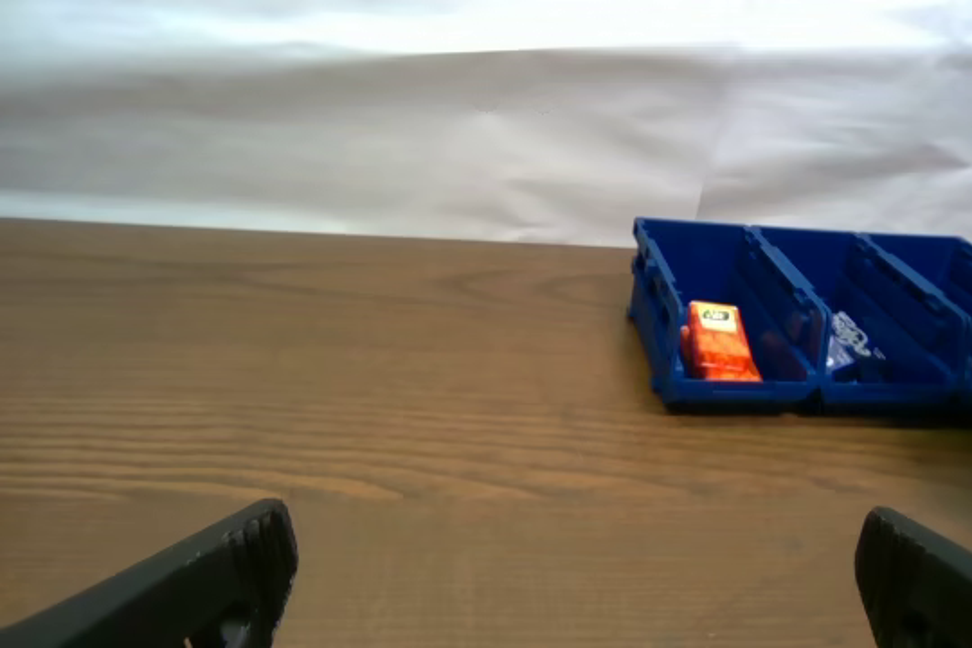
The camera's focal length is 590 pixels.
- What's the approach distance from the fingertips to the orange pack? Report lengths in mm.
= 284
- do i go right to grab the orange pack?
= Yes.
